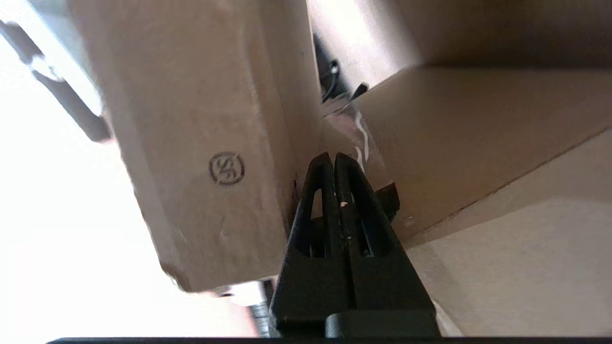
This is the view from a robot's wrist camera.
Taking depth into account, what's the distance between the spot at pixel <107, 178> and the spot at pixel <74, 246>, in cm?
Around 39.8 cm.
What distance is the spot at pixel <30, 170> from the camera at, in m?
Around 1.414 m.
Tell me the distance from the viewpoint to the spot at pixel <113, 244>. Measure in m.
Around 1.479 m.
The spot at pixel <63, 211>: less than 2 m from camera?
Yes.
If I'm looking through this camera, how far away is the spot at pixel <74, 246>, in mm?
Around 1484 mm.
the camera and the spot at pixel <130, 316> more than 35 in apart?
Yes.
